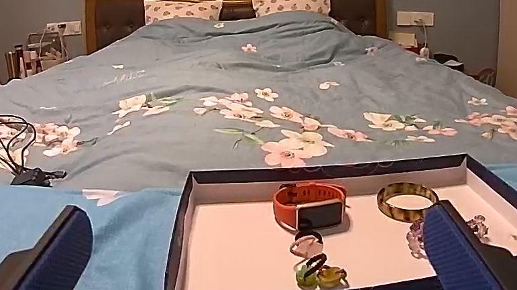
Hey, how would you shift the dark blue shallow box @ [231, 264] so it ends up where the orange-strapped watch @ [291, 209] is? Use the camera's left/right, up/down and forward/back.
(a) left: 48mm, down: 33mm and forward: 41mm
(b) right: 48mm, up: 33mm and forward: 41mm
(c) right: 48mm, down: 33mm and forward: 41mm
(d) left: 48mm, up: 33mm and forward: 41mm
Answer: (b)
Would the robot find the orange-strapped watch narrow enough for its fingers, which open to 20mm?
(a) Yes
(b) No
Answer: (b)
